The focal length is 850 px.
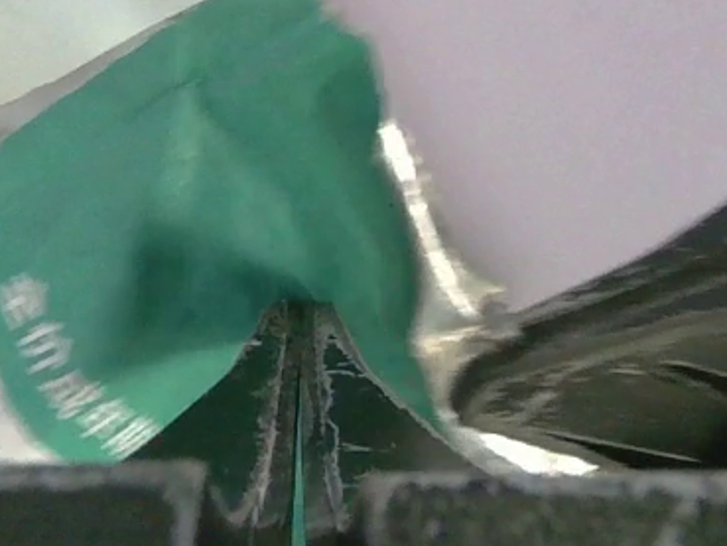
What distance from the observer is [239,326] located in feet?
0.490

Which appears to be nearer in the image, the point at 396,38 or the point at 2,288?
the point at 2,288

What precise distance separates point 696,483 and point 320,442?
0.181ft

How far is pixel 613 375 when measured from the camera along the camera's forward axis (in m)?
0.156

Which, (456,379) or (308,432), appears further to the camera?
(456,379)

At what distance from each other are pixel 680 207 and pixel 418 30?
268 millimetres

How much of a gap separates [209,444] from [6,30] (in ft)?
1.631

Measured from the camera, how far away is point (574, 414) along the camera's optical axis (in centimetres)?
16.0

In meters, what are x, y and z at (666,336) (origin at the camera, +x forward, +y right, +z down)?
(0.151, 0.052, 0.011)

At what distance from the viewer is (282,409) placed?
9.7 cm

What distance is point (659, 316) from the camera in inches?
5.93

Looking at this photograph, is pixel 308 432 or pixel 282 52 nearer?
pixel 308 432

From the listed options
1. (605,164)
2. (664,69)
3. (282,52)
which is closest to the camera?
(282,52)

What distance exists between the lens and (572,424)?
6.38 inches

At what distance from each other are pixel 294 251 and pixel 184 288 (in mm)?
22

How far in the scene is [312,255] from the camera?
141mm

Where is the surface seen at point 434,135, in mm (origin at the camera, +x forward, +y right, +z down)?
(784, 64, -128)

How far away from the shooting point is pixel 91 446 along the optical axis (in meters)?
0.163

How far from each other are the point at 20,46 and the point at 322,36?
44.9 centimetres

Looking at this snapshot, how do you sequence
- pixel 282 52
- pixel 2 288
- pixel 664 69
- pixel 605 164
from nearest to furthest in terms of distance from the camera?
pixel 282 52
pixel 2 288
pixel 664 69
pixel 605 164

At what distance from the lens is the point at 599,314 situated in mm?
153

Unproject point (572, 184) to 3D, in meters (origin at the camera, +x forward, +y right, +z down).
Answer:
(0.750, 0.181, -0.078)
